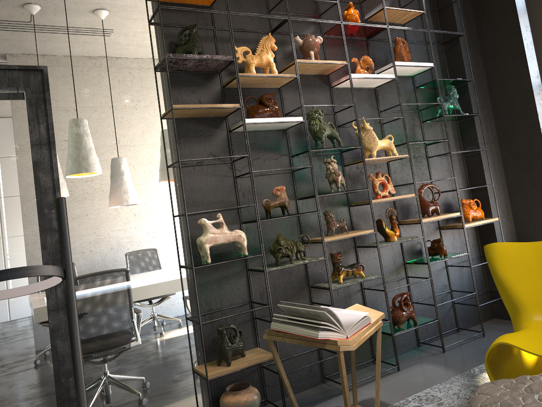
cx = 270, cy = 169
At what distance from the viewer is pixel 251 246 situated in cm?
339

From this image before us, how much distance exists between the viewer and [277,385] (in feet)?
10.9

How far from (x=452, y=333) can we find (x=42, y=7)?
4.17 meters

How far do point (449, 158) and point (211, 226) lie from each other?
260cm

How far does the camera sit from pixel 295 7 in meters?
3.90

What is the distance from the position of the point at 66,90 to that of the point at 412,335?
10.9 feet

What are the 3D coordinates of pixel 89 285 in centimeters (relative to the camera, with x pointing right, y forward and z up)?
(-112, 290, -72)

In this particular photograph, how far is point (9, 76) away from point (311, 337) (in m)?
2.38

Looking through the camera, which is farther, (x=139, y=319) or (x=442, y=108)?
(x=442, y=108)

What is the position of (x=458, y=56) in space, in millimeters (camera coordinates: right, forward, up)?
(1845, 4616, 1114)

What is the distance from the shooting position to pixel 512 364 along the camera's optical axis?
2.90 metres

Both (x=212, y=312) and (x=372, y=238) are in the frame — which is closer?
(x=212, y=312)

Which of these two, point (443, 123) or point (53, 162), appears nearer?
point (53, 162)

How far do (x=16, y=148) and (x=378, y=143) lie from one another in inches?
103

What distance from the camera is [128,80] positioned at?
320 cm

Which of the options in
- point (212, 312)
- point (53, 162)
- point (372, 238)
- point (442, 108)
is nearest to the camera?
point (53, 162)

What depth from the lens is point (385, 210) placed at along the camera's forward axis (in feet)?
13.3

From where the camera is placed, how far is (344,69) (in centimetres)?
406

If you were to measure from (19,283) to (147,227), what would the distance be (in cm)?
80

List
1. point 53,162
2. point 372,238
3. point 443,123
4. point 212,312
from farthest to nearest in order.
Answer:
1. point 443,123
2. point 372,238
3. point 212,312
4. point 53,162

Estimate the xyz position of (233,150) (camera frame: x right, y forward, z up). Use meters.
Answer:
(-0.28, 3.42, 0.14)

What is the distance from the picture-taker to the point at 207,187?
329 cm

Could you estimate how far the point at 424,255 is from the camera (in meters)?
4.19
